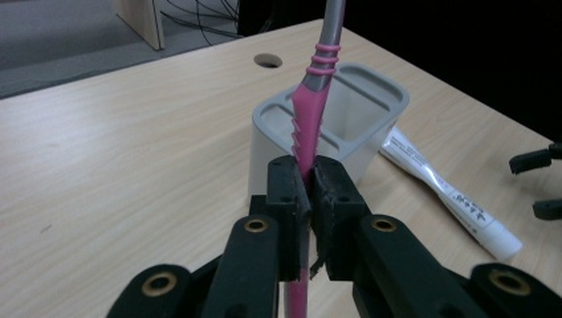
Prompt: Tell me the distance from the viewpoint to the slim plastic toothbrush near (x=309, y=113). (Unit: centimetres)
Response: I'd say 9.2 centimetres.

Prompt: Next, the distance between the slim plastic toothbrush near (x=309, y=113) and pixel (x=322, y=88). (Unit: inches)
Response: 0.3 inches

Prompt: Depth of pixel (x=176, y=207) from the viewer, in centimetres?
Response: That's 27.5 centimetres.

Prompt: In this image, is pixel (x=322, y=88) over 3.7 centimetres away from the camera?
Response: yes

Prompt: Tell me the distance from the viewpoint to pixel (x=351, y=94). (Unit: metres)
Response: Around 0.273 metres.

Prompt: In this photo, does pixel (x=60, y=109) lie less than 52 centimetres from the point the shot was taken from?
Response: yes

